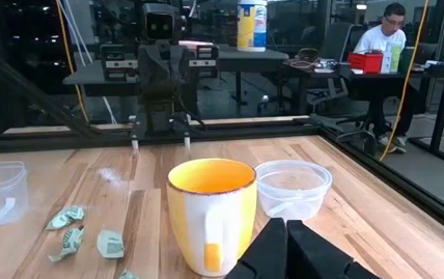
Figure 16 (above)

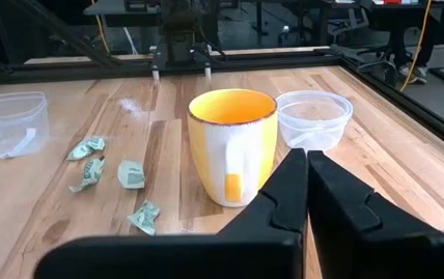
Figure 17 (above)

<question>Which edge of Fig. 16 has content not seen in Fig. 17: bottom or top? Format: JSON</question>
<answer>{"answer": "top"}</answer>
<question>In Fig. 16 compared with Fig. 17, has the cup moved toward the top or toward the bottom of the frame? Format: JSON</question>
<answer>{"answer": "toward the bottom"}</answer>
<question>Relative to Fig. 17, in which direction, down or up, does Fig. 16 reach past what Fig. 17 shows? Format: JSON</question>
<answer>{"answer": "up"}</answer>
